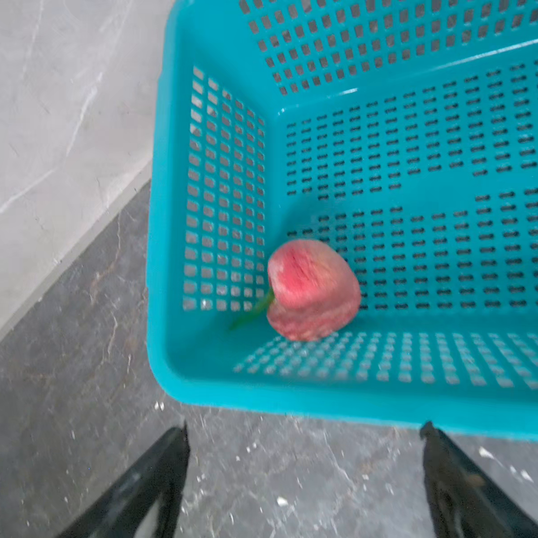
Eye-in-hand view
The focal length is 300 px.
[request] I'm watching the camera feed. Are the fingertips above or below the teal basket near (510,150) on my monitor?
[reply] In the photo, the fingertips are below the teal basket near (510,150).
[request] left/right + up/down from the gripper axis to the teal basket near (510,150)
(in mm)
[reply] It's 144 millimetres right and 63 millimetres up.
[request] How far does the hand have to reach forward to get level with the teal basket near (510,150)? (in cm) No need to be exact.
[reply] About 17 centimetres along the axis.
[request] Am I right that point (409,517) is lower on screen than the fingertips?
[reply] Yes.
